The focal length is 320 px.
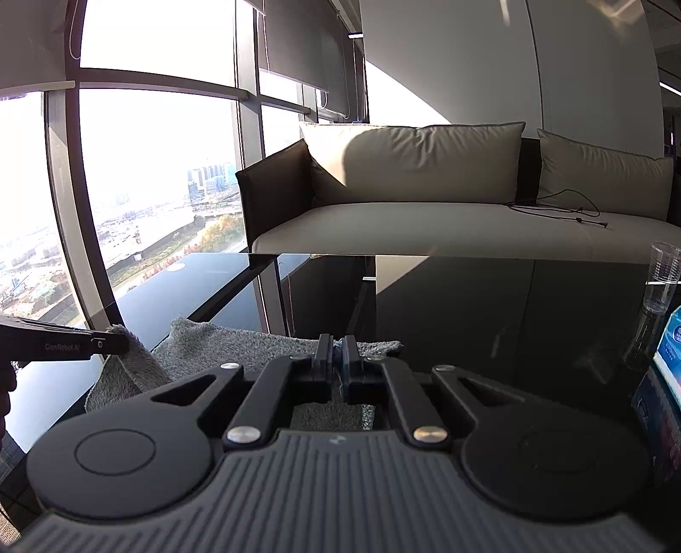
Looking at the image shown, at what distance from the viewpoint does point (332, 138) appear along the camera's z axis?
1300mm

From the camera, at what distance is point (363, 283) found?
493 millimetres

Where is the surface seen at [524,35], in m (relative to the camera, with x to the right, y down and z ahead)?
(0.985, -1.292, 1.121)

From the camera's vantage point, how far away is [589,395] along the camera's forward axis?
0.217 meters

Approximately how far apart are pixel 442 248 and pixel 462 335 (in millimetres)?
524

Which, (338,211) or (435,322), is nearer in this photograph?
(435,322)

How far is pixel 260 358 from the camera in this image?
312mm

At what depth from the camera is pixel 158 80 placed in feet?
4.044

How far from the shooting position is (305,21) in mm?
2813

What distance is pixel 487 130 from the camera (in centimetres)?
117.6

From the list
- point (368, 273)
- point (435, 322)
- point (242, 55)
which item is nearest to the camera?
point (435, 322)

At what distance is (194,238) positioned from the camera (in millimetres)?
1843

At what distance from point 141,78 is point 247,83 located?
118.5 cm

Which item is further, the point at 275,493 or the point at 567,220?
the point at 567,220

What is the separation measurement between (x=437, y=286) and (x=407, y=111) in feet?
4.406

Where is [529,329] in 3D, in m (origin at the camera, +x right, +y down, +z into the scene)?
(0.226, 0.067, 0.330)

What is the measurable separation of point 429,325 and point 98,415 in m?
0.356

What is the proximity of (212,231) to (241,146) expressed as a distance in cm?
78.4

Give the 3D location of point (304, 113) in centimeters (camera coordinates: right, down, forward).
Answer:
(-47.1, -199.6, 354.5)

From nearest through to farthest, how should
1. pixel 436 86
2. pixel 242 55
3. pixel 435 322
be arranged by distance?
pixel 435 322 < pixel 436 86 < pixel 242 55

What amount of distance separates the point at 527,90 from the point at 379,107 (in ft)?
2.742

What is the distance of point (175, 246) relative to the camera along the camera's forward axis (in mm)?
1661

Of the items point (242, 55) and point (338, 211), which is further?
point (242, 55)
